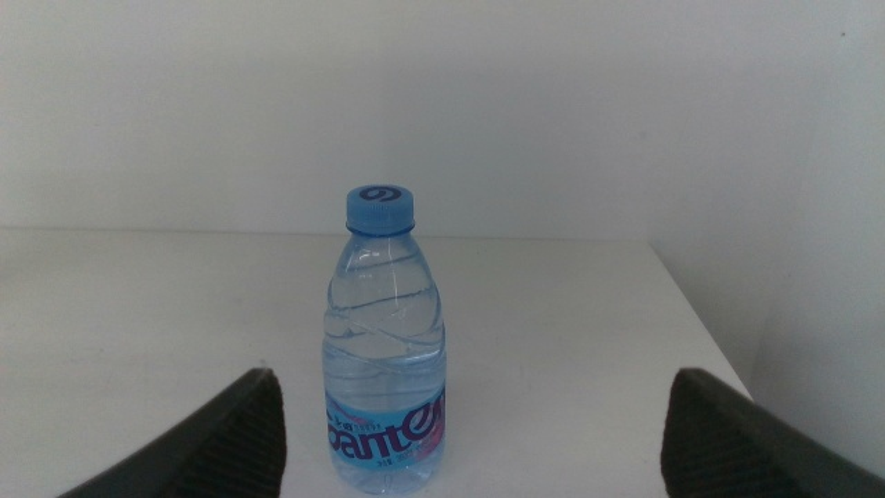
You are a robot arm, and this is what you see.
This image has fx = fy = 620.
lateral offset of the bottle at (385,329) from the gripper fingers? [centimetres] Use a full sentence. Centering the tool tip on the bottle at (385,329) calls for a sideways translation of 3.6 centimetres to the left.
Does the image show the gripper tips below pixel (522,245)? Yes.
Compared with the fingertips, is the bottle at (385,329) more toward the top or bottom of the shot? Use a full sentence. The bottle at (385,329) is nearer the top of the shot than the fingertips.
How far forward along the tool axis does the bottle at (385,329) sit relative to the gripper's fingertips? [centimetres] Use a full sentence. In the gripper's forward direction, the gap from the tips to the bottle at (385,329) measures 17.8 centimetres.
